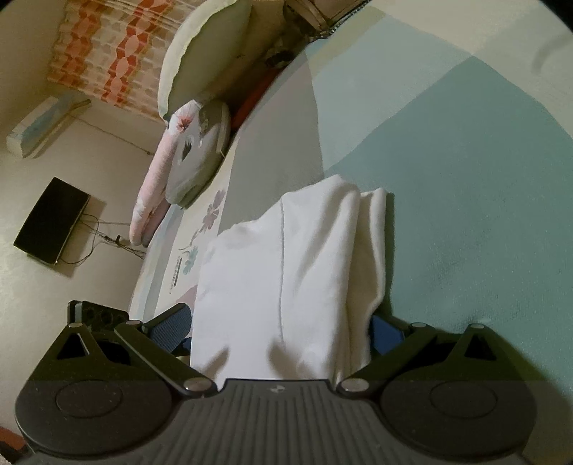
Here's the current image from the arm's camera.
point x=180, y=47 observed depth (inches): 19.4
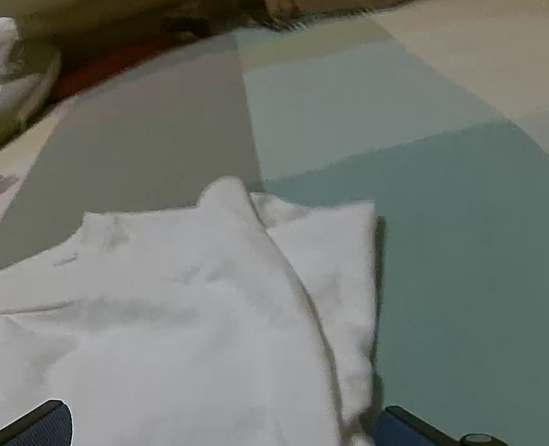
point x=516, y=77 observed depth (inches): 14.3
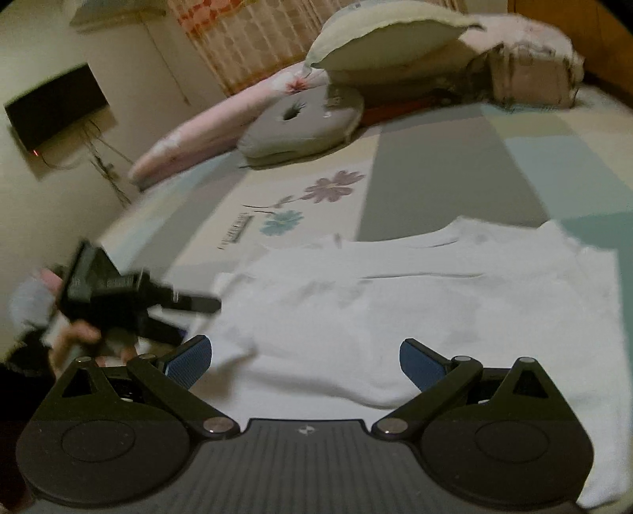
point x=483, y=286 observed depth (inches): 8.9
